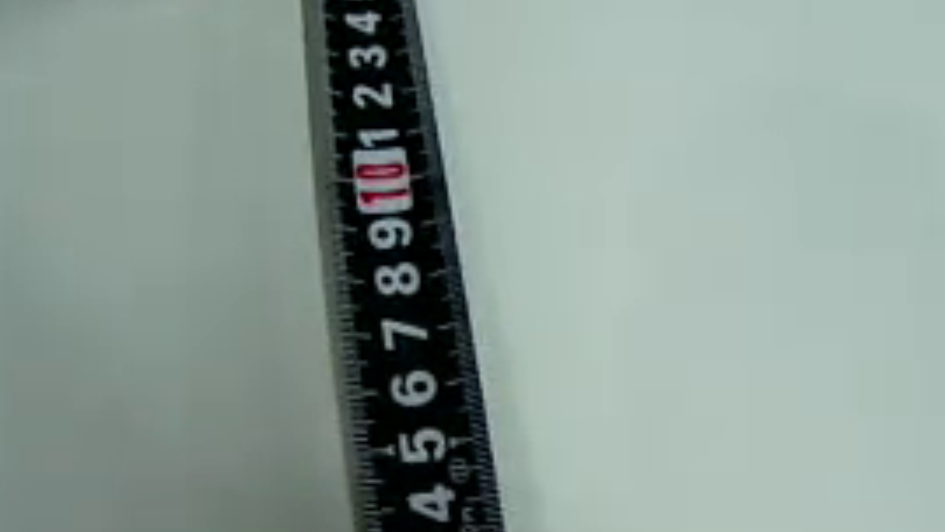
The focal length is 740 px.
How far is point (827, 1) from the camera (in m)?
0.156
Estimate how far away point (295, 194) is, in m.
0.149
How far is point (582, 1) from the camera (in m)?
0.157
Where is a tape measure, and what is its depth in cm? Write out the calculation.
Position in the image: (421, 463)
Endpoints: (330, 282), (458, 261)
Span in the image = √((458 - 330)² + (282 - 261)²) = 130 px
Actual span ≈ 2.3 cm
Distance from the camera = focal length × actual span / span in the image = 740 × 2.3 / 130 = 13.1 cm
